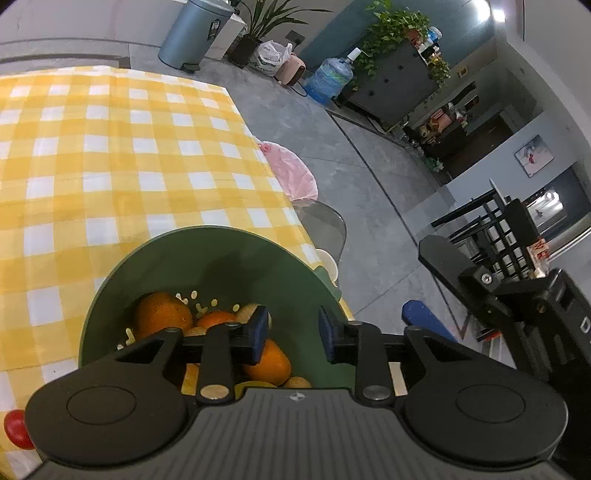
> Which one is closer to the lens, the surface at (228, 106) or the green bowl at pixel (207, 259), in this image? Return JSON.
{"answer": "green bowl at pixel (207, 259)"}
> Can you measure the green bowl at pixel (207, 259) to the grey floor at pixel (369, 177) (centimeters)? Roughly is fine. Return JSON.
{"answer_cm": 178}
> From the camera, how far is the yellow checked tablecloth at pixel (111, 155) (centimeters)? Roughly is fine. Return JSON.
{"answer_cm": 22}
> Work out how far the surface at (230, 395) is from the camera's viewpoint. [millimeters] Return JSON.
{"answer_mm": 60}
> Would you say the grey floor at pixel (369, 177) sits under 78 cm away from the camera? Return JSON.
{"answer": false}
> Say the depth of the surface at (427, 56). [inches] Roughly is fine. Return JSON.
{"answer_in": 87}
